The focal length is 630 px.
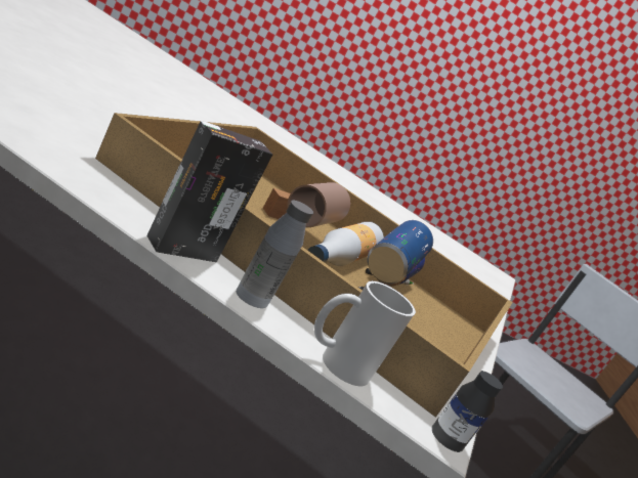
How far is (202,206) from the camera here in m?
0.77

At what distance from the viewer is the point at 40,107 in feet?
3.27

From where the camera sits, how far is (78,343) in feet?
6.30

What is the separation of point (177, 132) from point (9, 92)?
252 mm

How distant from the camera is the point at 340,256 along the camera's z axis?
38.86 inches

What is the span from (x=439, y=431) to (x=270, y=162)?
2.282ft

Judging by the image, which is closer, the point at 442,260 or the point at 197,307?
the point at 197,307

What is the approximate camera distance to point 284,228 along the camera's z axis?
2.458 ft

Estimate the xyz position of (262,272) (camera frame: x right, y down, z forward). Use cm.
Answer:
(-6.8, 4.1, 76.3)

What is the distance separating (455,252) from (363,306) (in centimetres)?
86.2

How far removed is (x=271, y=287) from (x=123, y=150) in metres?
0.32

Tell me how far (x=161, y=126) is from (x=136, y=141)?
11.0 cm

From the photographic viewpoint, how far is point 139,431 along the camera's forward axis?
1.73 metres

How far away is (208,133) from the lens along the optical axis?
73.1 centimetres

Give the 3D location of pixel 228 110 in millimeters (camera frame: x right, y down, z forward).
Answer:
(-227, -326, 1616)

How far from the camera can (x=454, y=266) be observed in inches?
44.43

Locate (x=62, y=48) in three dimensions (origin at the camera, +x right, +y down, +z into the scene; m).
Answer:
(-0.529, -0.394, 1.341)

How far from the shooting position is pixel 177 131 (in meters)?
1.04

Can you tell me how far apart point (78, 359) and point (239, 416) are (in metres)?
0.51
